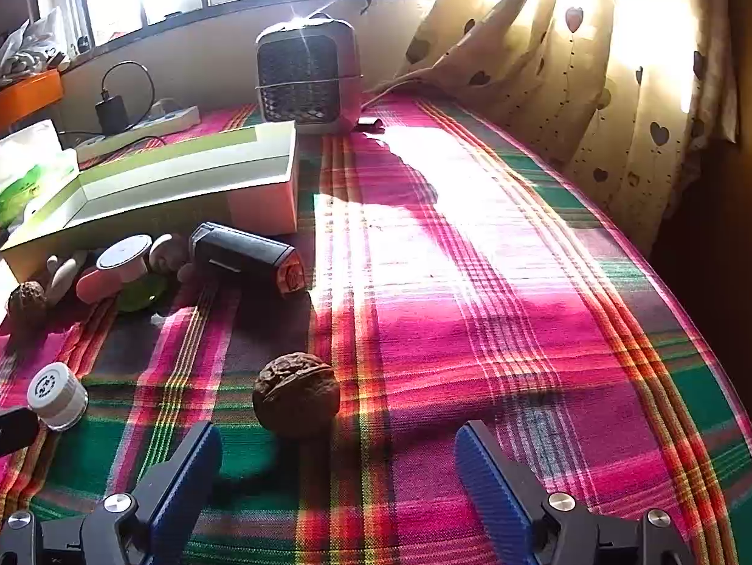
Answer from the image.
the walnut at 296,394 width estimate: 0.029 meters
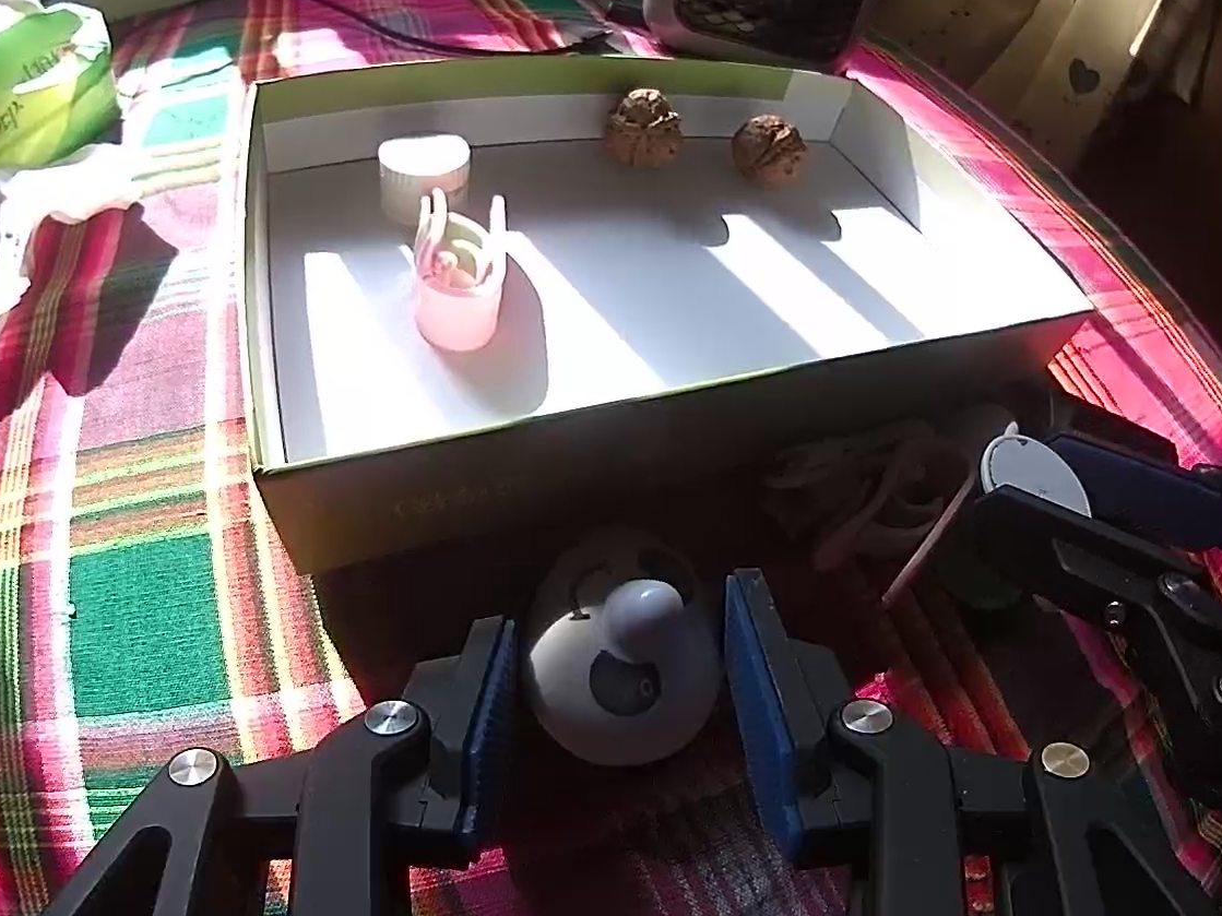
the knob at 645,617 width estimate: 0.013 meters
